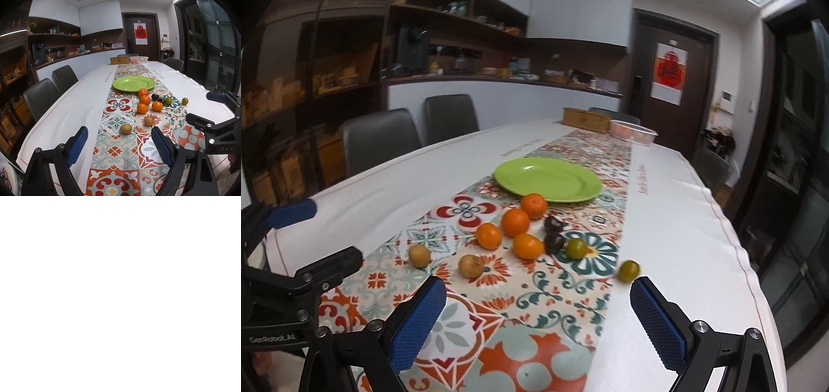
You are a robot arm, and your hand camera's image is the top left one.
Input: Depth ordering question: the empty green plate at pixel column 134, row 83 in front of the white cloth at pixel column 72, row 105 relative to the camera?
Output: no
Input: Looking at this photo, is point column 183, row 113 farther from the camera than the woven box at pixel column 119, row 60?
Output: no
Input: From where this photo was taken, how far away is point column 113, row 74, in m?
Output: ~0.718 metres
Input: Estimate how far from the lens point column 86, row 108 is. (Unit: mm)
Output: ~336 millimetres
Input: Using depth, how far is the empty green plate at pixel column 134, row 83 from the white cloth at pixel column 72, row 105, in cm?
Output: ~32.6 centimetres
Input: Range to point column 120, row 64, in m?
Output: ~1.147 metres
